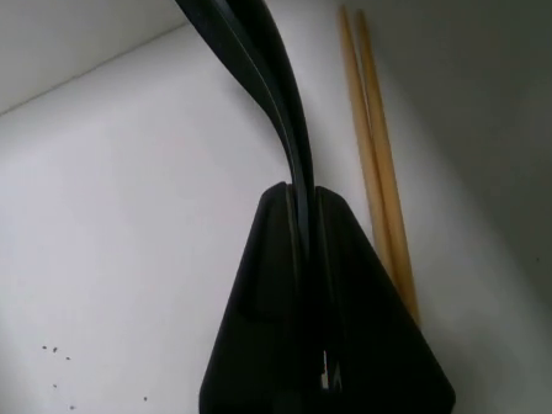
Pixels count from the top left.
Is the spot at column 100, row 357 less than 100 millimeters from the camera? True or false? false
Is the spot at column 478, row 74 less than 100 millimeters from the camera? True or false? false
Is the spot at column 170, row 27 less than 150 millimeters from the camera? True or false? false
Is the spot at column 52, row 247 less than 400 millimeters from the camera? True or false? true
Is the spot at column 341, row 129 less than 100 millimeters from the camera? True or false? false
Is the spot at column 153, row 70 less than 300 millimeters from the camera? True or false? true
